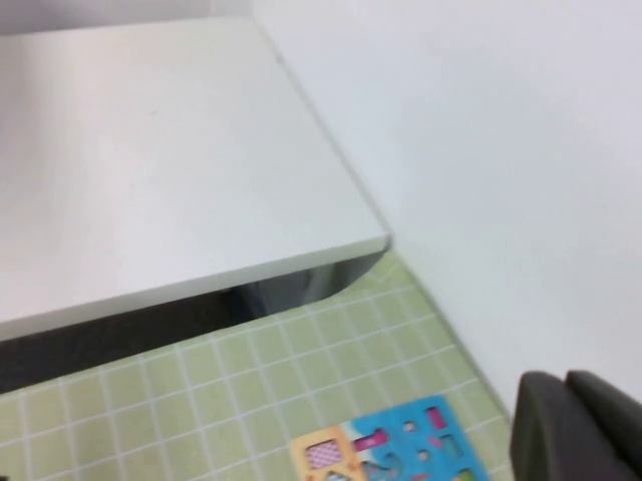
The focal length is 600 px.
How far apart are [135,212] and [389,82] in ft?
1.082

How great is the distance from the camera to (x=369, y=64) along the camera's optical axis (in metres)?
0.716

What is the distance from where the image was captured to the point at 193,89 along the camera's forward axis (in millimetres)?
890

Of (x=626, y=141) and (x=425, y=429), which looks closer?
(x=626, y=141)

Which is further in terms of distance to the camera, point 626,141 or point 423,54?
point 423,54

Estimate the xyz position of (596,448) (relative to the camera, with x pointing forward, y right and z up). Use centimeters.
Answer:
(8.4, 3.9, -2.8)

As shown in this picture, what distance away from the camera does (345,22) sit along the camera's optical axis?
29.33 inches

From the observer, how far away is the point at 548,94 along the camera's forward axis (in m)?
0.485

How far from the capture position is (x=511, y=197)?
1.820 ft

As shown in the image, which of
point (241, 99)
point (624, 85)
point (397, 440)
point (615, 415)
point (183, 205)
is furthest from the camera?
point (241, 99)

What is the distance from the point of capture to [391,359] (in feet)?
2.188

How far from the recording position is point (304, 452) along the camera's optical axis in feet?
1.926

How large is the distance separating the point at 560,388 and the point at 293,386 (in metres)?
0.545

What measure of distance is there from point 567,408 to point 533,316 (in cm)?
50.6

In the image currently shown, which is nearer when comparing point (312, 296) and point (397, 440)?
point (397, 440)

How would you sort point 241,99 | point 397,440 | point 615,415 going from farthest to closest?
point 241,99
point 397,440
point 615,415

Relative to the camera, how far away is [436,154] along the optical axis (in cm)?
63.8

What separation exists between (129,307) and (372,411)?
0.916 ft

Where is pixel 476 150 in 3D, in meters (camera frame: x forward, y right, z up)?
(0.579, 0.156, 0.092)

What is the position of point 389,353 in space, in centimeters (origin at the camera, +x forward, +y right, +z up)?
(67.1, 8.5, -11.7)

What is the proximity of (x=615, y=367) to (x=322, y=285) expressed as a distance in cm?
38.1

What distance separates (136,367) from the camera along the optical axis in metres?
0.625

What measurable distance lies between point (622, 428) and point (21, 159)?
792 mm
